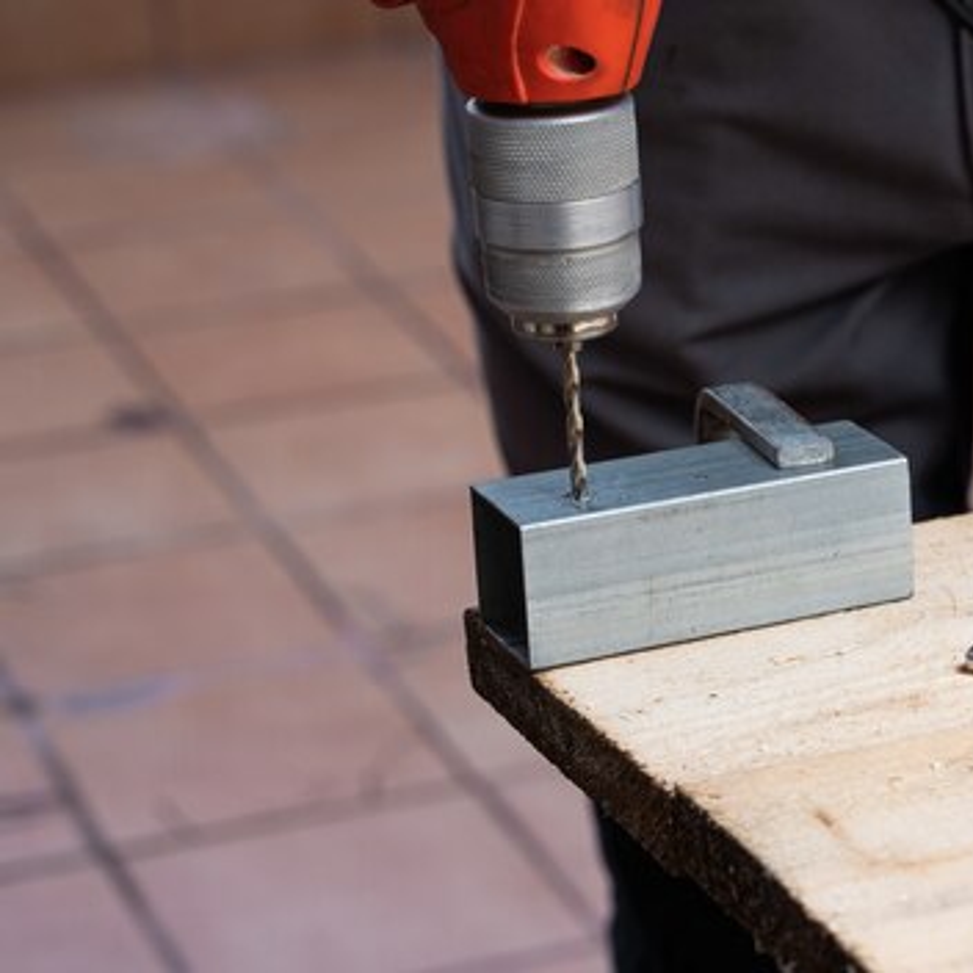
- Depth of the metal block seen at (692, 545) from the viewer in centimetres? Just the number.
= 119.8
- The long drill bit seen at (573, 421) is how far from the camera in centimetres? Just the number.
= 118.2
